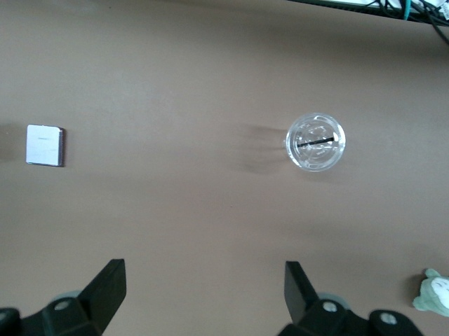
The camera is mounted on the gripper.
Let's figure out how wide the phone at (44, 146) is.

0.081 meters.

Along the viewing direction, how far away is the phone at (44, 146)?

0.588 meters.

